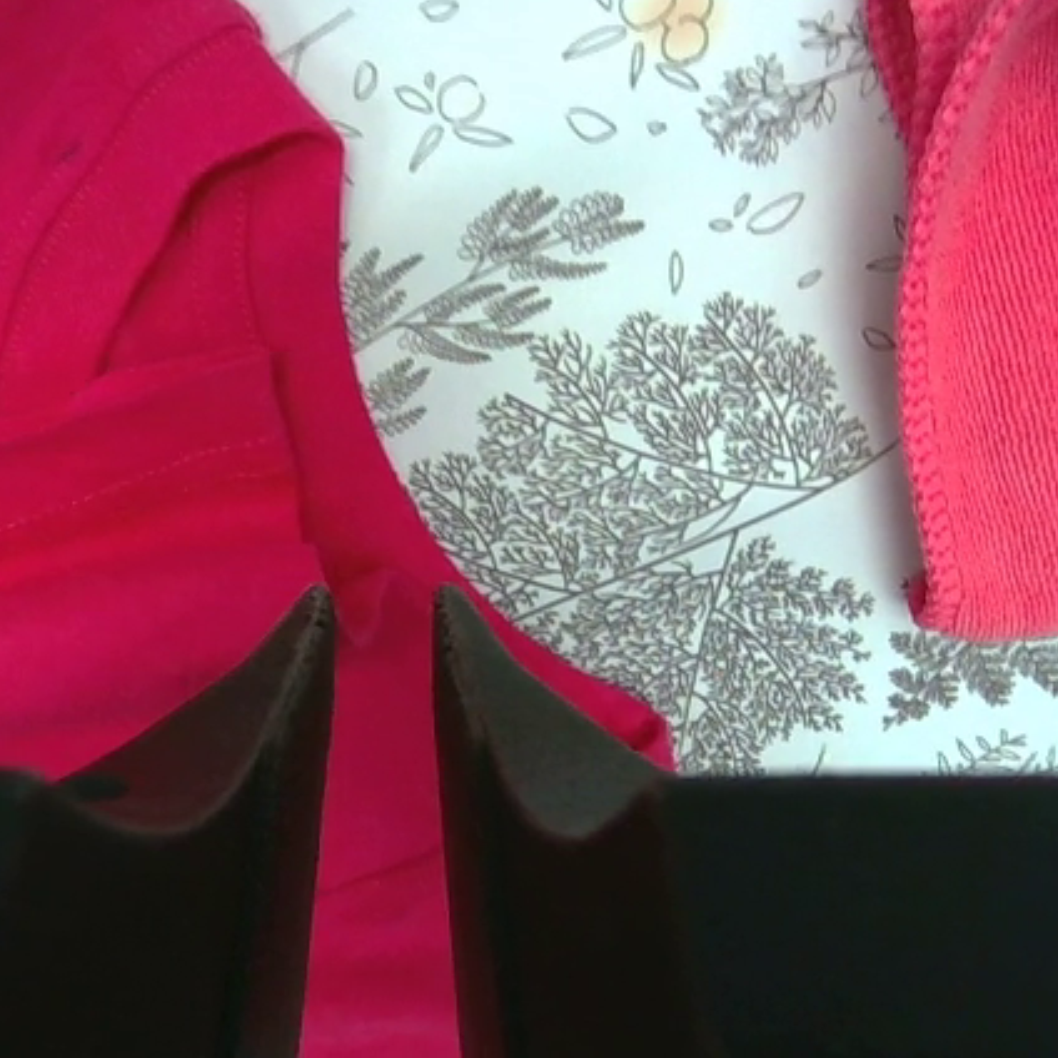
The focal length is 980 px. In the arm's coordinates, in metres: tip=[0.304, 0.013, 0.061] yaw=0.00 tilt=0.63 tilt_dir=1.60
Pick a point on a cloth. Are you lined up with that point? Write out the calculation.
Cloth: pixel (1029, 21)
Spot straight below the gripper: (389, 533)
Error right in the image ≈ 0.096 m
Error up in the image ≈ 0.087 m
Image right, in the arm's axes = (cos(yaw), sin(yaw)) = (cos(0.00), sin(0.00)) = (1.000, 0.000)
Image up, in the arm's axes = (-sin(yaw), cos(yaw)) = (0.000, 1.000)
Move = error right × image right + error up × image up = 0.096 × (1.000, 0.000) + 0.087 × (0.000, 1.000) = (0.096, 0.087) m
Target = tip + move = (0.304, 0.013) + (0.096, 0.087) = (0.400, 0.100) m
Distance to move = √(0.096² + 0.087²) = 0.130 m
Lined up (within 0.02 m)? 0.130 ≥ 0.02, so no
